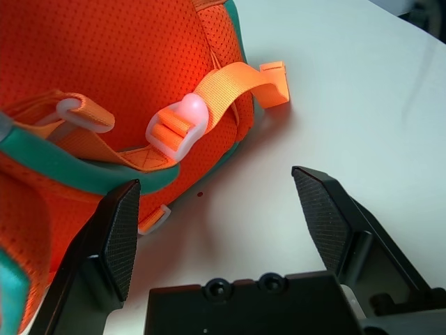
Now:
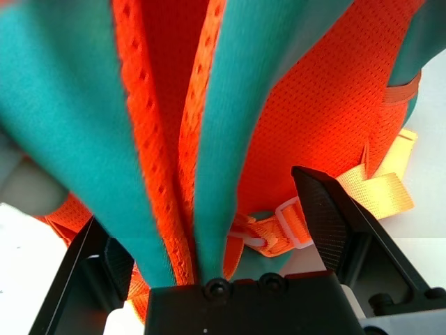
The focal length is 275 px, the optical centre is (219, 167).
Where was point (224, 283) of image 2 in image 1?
on the gripper
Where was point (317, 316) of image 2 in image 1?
on the gripper
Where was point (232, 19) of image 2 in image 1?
out of view
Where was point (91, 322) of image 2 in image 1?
on the gripper
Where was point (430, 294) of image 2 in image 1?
on the gripper
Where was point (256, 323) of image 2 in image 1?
on the gripper
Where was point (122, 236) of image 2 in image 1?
moved
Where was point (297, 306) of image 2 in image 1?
on the gripper
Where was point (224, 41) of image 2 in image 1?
out of view
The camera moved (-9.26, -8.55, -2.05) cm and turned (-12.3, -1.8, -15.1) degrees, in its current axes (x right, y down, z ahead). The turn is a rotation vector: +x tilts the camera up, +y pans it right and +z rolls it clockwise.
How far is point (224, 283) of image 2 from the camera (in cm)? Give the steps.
Match in image 1: it moves with the camera, so can't triangulate
Estimated depth ≈ 6.7 cm
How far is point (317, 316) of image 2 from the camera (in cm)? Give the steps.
Match in image 1: it moves with the camera, so can't triangulate
Estimated depth ≈ 6.1 cm
